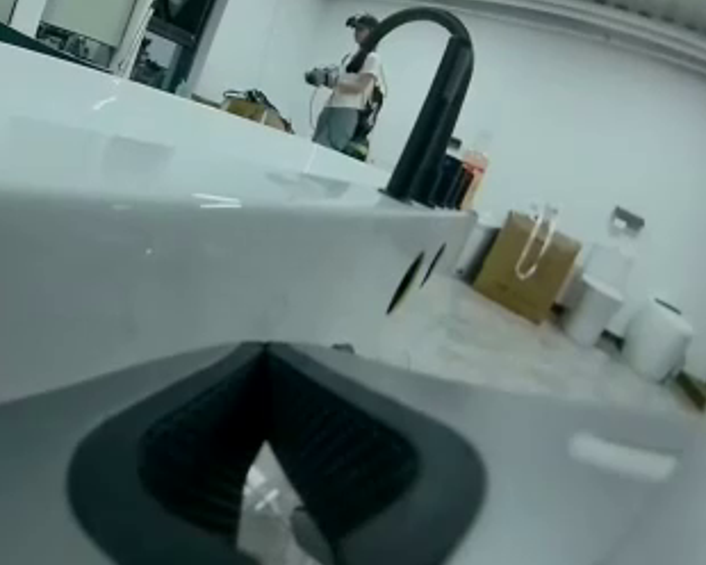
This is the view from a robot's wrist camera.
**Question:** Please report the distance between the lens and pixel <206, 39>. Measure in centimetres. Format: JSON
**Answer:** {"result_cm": 254}

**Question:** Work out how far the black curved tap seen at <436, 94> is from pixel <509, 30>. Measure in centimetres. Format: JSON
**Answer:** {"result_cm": 358}

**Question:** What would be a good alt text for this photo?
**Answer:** A tilted close view from a gripper by a white counter with a curved tap, and a person standing in the background.

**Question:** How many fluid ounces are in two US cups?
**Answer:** Two US cups hold 16 US fluid ounces.

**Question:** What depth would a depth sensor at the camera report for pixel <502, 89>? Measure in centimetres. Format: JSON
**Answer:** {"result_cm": 295}

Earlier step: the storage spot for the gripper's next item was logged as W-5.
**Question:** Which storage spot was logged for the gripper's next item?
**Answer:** The storage spot was logged as W-5.

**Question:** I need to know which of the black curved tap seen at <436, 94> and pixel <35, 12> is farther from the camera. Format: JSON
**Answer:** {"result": "pixel <35, 12>"}

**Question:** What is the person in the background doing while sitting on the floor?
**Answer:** The person is standing, not sitting.

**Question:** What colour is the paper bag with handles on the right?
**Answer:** Brown

